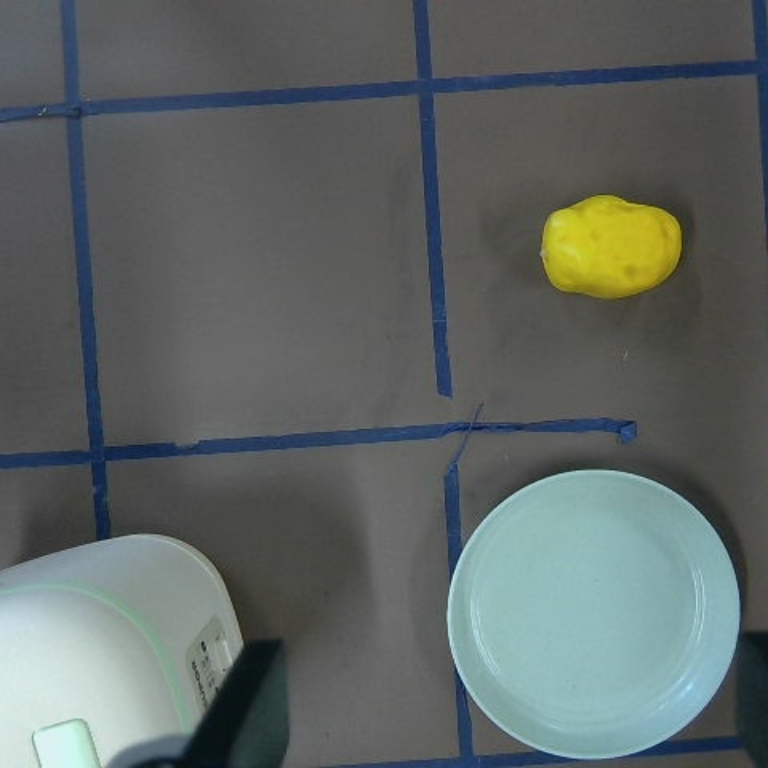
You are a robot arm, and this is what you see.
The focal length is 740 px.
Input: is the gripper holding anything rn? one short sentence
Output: No, the gripper looks open with nothing held between its fingers.
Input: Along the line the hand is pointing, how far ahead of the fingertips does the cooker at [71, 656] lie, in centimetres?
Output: The cooker at [71, 656]: 17.6 centimeters.
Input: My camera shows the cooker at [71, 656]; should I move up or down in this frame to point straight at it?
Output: In the picture, down.
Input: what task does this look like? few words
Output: probably tabletop pick and place
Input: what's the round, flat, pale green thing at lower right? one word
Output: plate
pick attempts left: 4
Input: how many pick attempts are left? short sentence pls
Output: There are 4 pick attempts left.
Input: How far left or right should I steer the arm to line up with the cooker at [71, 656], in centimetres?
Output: Looks like 19.0 centimeters left.
